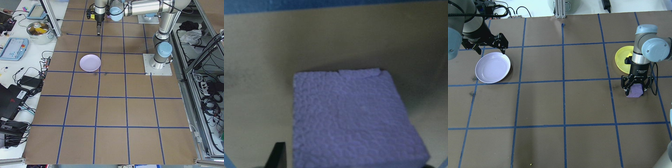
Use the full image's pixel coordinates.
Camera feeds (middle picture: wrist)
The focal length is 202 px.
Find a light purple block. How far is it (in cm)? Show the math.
Location: (353, 118)
Edges: (293, 123), (411, 123)
Span in the image = 411 - 293 = 118 px
Actual span: about 5.6 cm
Depth = focal length * actual span / span in the image = 202 * 5.6 / 118 = 9.6 cm
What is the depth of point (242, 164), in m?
0.207
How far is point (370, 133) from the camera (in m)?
0.092
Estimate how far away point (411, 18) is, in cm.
10.3
